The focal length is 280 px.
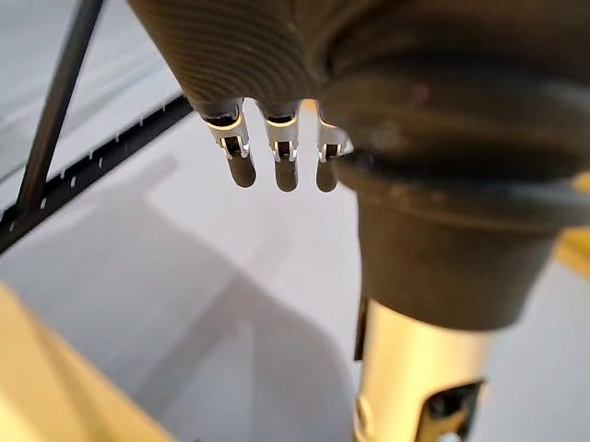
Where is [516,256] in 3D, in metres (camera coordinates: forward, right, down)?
(0.062, 0.048, 0.006)

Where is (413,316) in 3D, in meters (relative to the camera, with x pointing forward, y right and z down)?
(0.085, 0.034, 0.026)

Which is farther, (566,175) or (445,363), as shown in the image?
(445,363)

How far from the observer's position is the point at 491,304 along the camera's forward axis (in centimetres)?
6.0

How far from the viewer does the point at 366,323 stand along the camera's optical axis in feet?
0.273

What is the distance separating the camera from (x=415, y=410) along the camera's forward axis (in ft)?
0.354

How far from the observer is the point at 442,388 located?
0.102 m

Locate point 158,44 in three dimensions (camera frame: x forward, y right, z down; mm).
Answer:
(67, -35, -45)

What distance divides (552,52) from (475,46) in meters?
0.012

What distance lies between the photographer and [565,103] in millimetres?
48

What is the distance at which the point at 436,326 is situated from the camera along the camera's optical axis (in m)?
0.086

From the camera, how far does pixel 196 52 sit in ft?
0.216

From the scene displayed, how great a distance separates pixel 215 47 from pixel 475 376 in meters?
0.132

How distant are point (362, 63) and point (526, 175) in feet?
0.144

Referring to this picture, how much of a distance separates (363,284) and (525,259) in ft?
0.120

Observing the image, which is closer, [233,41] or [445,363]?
[233,41]

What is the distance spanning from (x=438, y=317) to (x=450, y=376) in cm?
4.3

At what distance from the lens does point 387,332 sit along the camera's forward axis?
0.094 m

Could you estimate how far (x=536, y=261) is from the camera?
0.064m

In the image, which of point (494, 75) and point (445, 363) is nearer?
point (494, 75)

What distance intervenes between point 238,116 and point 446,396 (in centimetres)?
13.6
